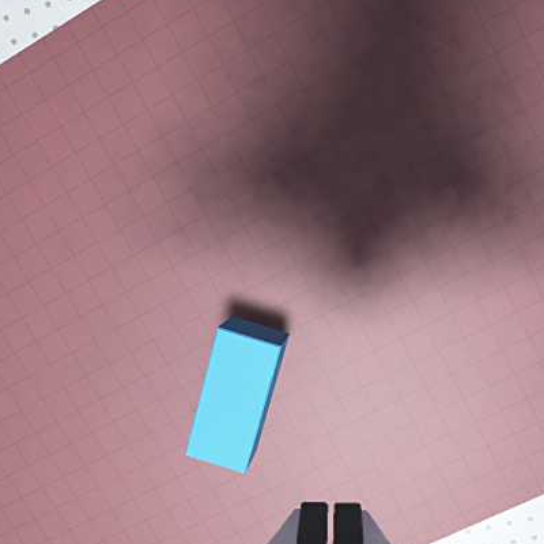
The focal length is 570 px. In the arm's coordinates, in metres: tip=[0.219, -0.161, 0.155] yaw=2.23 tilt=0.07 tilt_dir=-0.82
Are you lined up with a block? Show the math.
Block: at (235, 393)
Going straight down, the gripper lands at: (352, 384)
Error right in the image ≈ -0.039 m
Error up in the image ≈ 0.001 m
Image right, in the arm's axes = (cos(yaw), sin(yaw)) = (cos(2.23), sin(2.23)) = (-0.612, 0.790)
Image up, in the arm's axes = (-sin(yaw), cos(yaw)) = (-0.790, -0.612)
Move = error right × image right + error up × image up = -0.039 × (-0.612, 0.790) + 0.001 × (-0.790, -0.612) = (0.023, -0.031) m
Goal = tip + move = (0.219, -0.161) + (0.023, -0.031) = (0.242, -0.192) m
Distance to move = √(0.023² + (-0.031)²) = 0.039 m
Lined up (within 0.02 m)? 0.039 ≥ 0.02, so no
